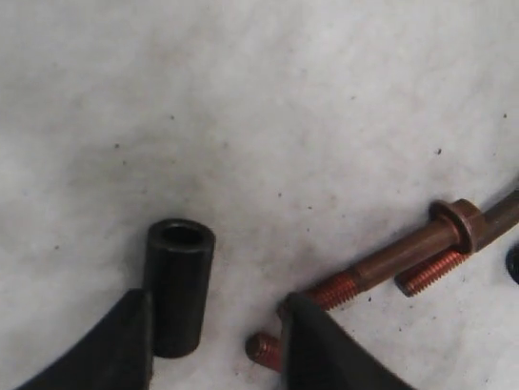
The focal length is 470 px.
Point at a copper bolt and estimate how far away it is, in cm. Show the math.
Pixel: (264, 350)
Endpoints: (259, 364), (271, 335)
Span in the image = sqrt((271 - 259)**2 + (364 - 335)**2) = 31 px
True span ~ 1.0 cm
Depth = focal length * true span / span in the image = 470 * 1.0 / 31 = 15.2 cm
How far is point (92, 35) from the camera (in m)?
0.099
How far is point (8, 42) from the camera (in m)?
0.094
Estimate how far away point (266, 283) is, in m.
0.150
